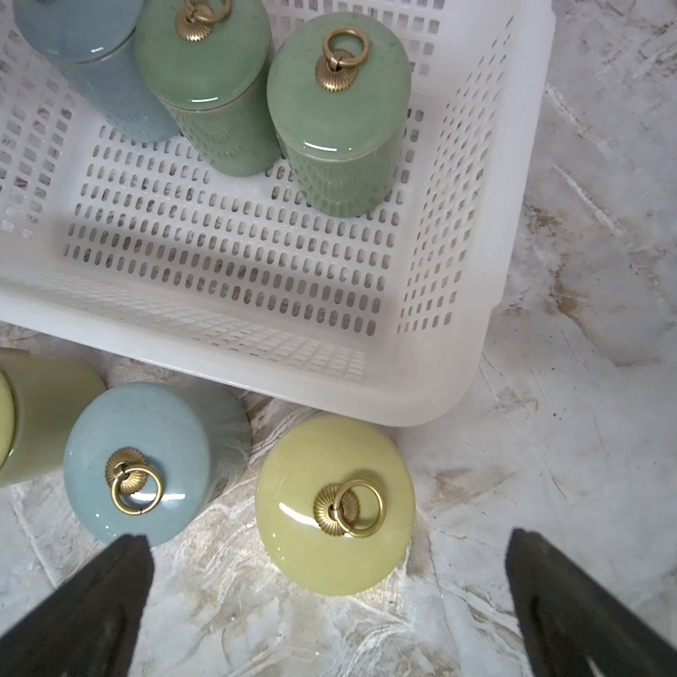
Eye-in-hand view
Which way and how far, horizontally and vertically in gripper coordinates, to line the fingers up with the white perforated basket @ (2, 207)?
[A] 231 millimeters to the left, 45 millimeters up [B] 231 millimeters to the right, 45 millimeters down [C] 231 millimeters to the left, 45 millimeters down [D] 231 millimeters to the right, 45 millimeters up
[A]
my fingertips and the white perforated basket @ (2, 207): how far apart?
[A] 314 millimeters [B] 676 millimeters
[A]
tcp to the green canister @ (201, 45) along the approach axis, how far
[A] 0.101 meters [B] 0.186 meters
[B]
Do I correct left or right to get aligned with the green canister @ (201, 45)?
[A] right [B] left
[B]
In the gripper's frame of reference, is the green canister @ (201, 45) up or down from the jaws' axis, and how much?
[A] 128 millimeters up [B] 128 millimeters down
[A]
